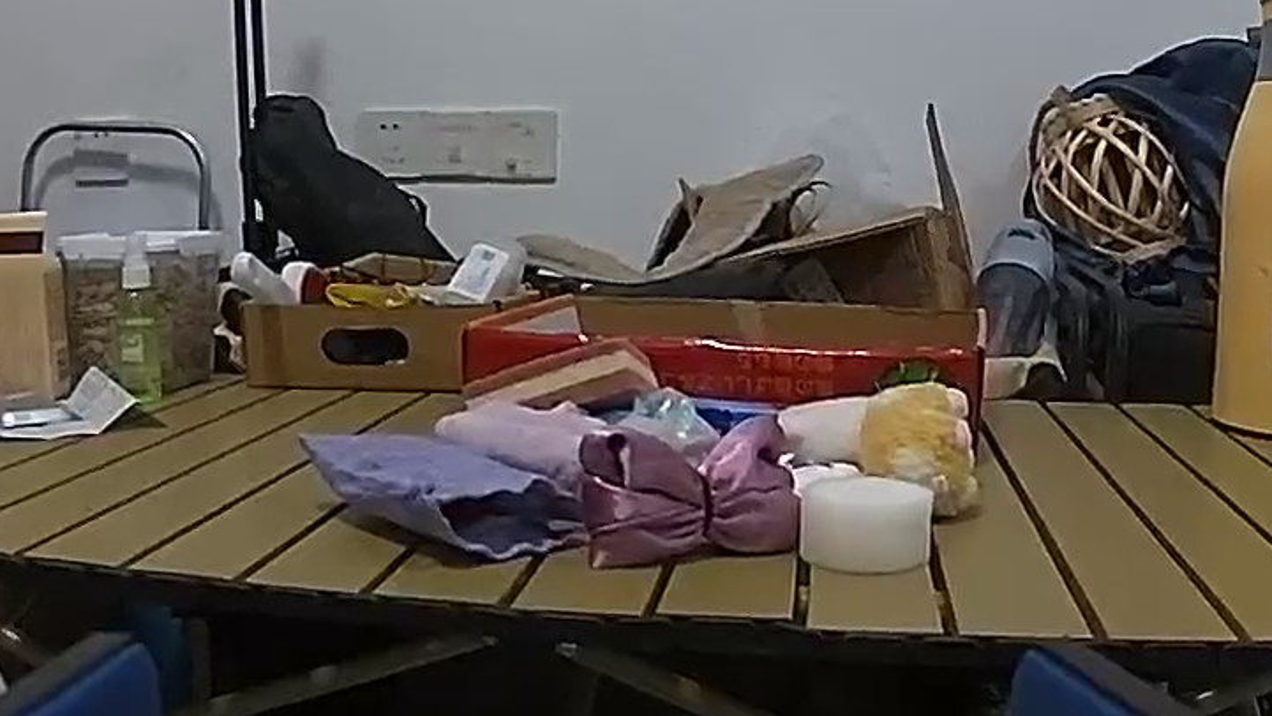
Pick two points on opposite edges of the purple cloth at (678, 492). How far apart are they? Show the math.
Physical size: about 9.7 cm
Opposite edges: (582, 503), (791, 481)
Size in the image = sqrt((791 - 582)^2 + (503 - 481)^2) = 210 px
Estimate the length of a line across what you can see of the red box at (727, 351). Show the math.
Physical size: about 31.9 cm
Opposite edges: (461, 342), (983, 361)
Size in the image = sqrt((983 - 461)^2 + (361 - 342)^2) = 522 px
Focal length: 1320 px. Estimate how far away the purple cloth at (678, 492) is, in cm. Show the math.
Depth = focal length * physical size / size in the image = 1320 * 9.7 / 210 = 61.0 cm
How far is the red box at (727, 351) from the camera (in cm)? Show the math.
Depth = focal length * physical size / size in the image = 1320 * 31.9 / 522 = 80.7 cm
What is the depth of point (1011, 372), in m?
1.012
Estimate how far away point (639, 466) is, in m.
0.564
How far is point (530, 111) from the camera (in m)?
1.590
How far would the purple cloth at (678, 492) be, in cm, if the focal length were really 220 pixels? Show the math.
Depth = focal length * physical size / size in the image = 220 * 9.7 / 210 = 10.2 cm
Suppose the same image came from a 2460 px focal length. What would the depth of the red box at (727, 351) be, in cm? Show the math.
Depth = focal length * physical size / size in the image = 2460 * 31.9 / 522 = 150.3 cm
